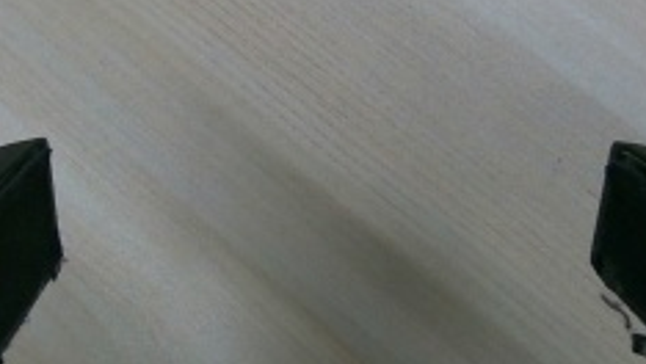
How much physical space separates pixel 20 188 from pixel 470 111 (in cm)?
9.5

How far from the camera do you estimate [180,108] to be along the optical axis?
0.137 m

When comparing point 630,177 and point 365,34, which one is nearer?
point 630,177

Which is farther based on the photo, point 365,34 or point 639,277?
point 365,34

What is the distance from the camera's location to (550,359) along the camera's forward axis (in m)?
0.135

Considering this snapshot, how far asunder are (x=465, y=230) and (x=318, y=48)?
5.2 cm

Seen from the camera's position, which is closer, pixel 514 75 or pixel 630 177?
pixel 630 177

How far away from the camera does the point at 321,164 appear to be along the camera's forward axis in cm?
13.6

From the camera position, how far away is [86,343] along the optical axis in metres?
0.137

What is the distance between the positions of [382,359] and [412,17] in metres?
0.076

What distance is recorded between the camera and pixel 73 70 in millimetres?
138

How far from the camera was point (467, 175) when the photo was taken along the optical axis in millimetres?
136

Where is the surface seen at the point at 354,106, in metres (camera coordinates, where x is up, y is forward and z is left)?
(0.017, 0.136, -0.007)

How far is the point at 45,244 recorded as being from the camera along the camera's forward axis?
8.7cm

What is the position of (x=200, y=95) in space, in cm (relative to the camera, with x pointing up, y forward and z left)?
(2.0, 13.7, 2.9)

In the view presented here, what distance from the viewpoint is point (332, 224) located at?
136 millimetres

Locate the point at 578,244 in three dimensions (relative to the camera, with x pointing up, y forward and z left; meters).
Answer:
(-0.013, 0.135, -0.054)

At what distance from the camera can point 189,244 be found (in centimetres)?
13.7

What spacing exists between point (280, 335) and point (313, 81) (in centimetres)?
5.7

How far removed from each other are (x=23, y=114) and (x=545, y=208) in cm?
12.2

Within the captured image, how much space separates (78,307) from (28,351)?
0.050ft
